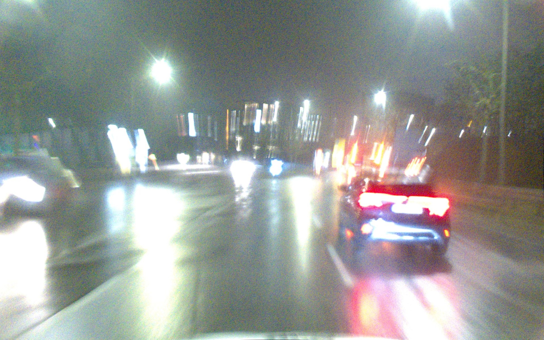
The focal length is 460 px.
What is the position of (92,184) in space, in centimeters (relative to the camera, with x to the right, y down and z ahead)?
(-1105, 98, 2744)

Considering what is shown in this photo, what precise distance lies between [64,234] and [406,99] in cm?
2712

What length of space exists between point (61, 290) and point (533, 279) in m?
6.62

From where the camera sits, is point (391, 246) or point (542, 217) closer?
point (391, 246)

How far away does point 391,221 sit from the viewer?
736 centimetres

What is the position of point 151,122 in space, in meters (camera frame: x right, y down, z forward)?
(-12.57, -4.26, 45.97)

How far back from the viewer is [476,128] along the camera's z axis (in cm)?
2048

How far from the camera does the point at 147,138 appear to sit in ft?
151

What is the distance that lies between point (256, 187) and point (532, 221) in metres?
44.1

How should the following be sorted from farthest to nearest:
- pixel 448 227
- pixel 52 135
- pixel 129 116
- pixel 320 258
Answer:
pixel 52 135, pixel 129 116, pixel 320 258, pixel 448 227

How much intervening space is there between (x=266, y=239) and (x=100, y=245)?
3.42m

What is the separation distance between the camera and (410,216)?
24.4 ft

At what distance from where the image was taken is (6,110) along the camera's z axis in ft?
75.8

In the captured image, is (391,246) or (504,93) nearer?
(391,246)

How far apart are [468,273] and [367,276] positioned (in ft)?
5.31

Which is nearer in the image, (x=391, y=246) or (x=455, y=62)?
(x=391, y=246)

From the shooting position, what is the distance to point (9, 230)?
1286 cm

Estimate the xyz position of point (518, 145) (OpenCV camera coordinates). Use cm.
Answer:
(1688, -144, 3190)

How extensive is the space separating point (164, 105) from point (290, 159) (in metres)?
17.1

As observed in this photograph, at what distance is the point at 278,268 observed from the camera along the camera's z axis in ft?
23.8

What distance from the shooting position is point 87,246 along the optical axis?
8723mm

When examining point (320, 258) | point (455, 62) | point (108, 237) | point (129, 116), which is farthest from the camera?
point (129, 116)

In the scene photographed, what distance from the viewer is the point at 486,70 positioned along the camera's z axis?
2041 cm
